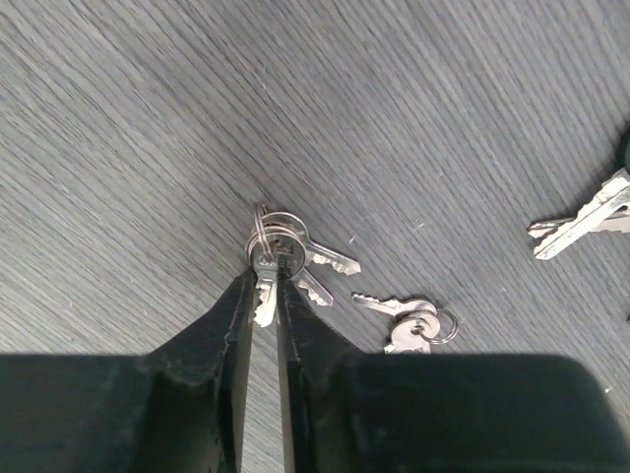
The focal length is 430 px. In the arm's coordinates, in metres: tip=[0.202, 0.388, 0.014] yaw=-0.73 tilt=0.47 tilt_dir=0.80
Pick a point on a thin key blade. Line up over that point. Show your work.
Thin key blade: at (621, 191)
Going straight down, the gripper lands at: (263, 283)
Gap right in the picture ≈ 0.112 m
Gap up in the picture ≈ 0.036 m
Picture right, in the arm's axes = (cos(yaw), sin(yaw)) = (cos(-0.73), sin(-0.73)) = (0.745, -0.667)
Picture up, in the arm's axes = (-sin(yaw), cos(yaw)) = (0.667, 0.745)
Move = gap right · picture right + gap up · picture up = 0.112 · (0.745, -0.667) + 0.036 · (0.667, 0.745) = (0.107, -0.048) m
New position = tip + move = (0.202, 0.388) + (0.107, -0.048) = (0.309, 0.340) m
Distance to move = √(0.107² + (-0.048)²) = 0.117 m
Lined up to begin with (within 0.02 m)? 0.117 ≥ 0.02, so no
